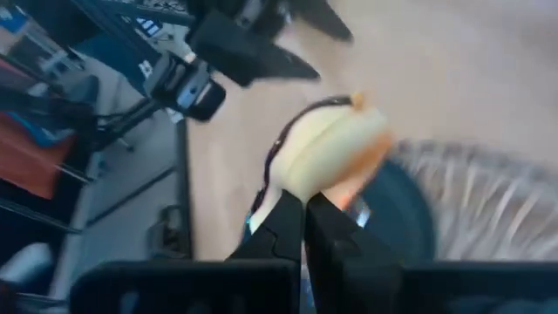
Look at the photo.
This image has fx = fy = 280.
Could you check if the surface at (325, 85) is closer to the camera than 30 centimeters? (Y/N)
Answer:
N.
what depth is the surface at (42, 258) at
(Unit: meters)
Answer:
Approx. 0.710 meters.
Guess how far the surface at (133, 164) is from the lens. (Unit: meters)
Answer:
Approx. 2.464 meters.
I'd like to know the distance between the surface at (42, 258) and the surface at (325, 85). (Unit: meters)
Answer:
Approx. 0.815 meters.
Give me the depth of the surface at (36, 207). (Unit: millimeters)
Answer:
Approx. 2022 millimeters.
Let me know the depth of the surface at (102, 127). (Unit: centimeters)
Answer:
Approx. 73.7 centimeters.
